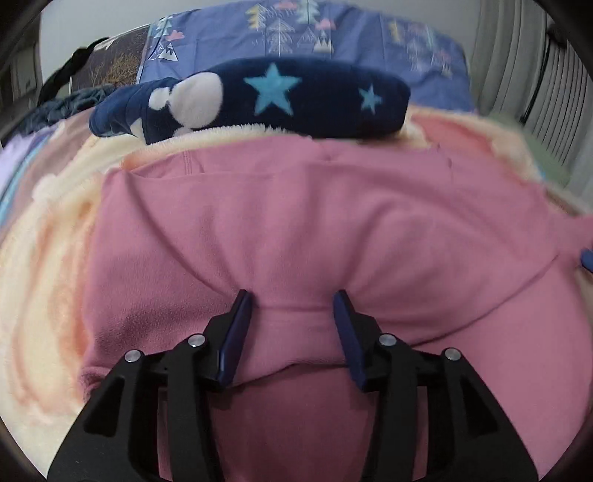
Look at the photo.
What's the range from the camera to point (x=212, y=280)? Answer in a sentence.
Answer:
Point (x=212, y=280) lies at roughly 3.8 in from the camera.
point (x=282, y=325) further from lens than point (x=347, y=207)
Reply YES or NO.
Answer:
NO
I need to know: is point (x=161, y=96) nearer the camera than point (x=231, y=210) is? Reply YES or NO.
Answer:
NO
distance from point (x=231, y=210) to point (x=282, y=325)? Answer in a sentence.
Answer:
Taking depth into account, point (x=231, y=210) and point (x=282, y=325) are 2.8 in apart.
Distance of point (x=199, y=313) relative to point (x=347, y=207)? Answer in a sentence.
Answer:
The estimated distance from point (x=199, y=313) to point (x=347, y=207) is 3.9 in.
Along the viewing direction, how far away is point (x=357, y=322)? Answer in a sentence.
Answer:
Point (x=357, y=322) appears at a camera distance of 3.1 in.
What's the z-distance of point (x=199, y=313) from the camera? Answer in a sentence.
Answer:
The z-distance from the camera to point (x=199, y=313) is 3.4 in.
